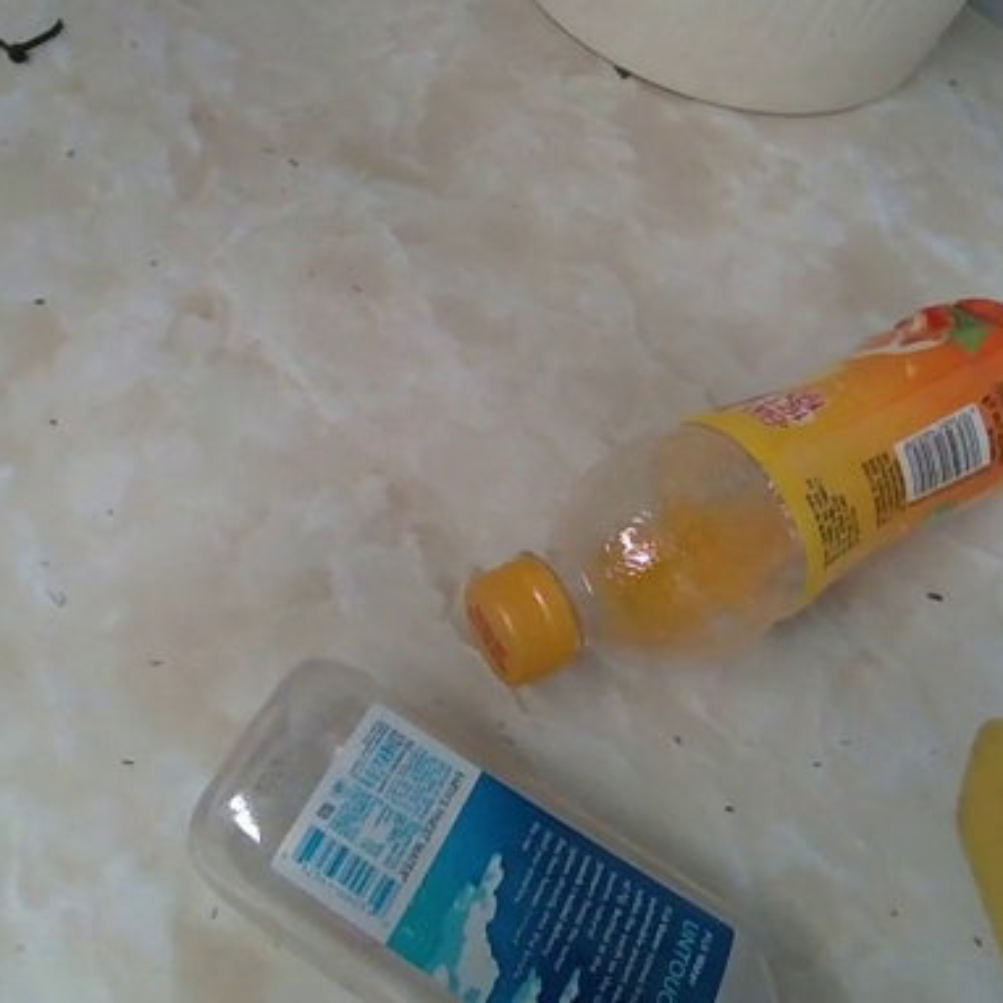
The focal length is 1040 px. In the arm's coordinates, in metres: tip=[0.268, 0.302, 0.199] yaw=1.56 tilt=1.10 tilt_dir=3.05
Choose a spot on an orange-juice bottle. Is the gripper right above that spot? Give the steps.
Orange-juice bottle: at (720, 523)
Where the gripper would land: (352, 978)
Offset right in the image ≈ 0.092 m
Offset up in the image ≈ 0.105 m
Image right, in the arm's axes = (cos(yaw), sin(yaw)) = (cos(1.56), sin(1.56)) = (0.011, 1.000)
Image up, in the arm's axes = (-sin(yaw), cos(yaw)) = (-1.000, 0.011)
Move = offset right × image right + offset up × image up = 0.092 × (0.011, 1.000) + 0.105 × (-1.000, 0.011) = (-0.104, 0.093) m
Target = tip + move = (0.268, 0.302) + (-0.104, 0.093) = (0.164, 0.395) m
Distance to move = √((-0.104)² + 0.093²) = 0.140 m
Lined up (within 0.02 m)? 0.140 ≥ 0.02, so no
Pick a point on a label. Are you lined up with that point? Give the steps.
Label: at (439, 859)
Where the gripper would land: (352, 978)
Offset right in the image ≈ 0.017 m
Offset up in the image ≈ 0.020 m
Image right, in the arm's axes = (cos(yaw), sin(yaw)) = (cos(1.56), sin(1.56)) = (0.011, 1.000)
Image up, in the arm's axes = (-sin(yaw), cos(yaw)) = (-1.000, 0.011)
Move = offset right × image right + offset up × image up = 0.017 × (0.011, 1.000) + 0.020 × (-1.000, 0.011) = (-0.020, 0.017) m
Target = tip + move = (0.268, 0.302) + (-0.020, 0.017) = (0.248, 0.319) m
Distance to move = √((-0.020)² + 0.017²) = 0.026 m
Lined up (within 0.02 m)? 0.026 ≥ 0.02, so no
